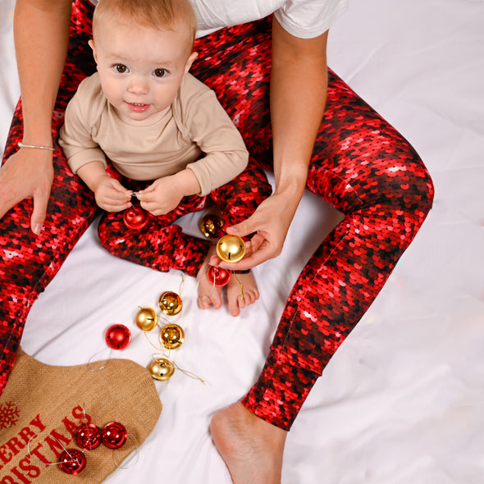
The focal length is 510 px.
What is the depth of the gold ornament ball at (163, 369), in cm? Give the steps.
Opposite edges: (147, 369), (175, 369)
Real size ≈ 5.5 cm
Size in pixels = 175 - 147 = 28 px
Distance from the camera = focal length * real size / size in pixels = 510 * 5.5 / 28 = 100.2 cm
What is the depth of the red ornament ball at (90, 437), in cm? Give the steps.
Opposite edges: (88, 423), (88, 450)
Real size ≈ 5.1 cm
Size in pixels = 450 - 423 = 27 px
Distance from the camera = focal length * real size / size in pixels = 510 * 5.1 / 27 = 96.3 cm
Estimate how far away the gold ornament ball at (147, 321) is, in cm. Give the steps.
Opposite edges: (146, 307), (146, 332)
Real size ≈ 5.2 cm
Size in pixels = 332 - 307 = 25 px
Distance from the camera = focal length * real size / size in pixels = 510 * 5.2 / 25 = 106.1 cm
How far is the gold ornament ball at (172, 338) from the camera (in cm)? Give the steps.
Opposite edges: (171, 323), (171, 349)
Real size ≈ 5.4 cm
Size in pixels = 349 - 323 = 26 px
Distance from the camera = focal length * real size / size in pixels = 510 * 5.4 / 26 = 105.9 cm
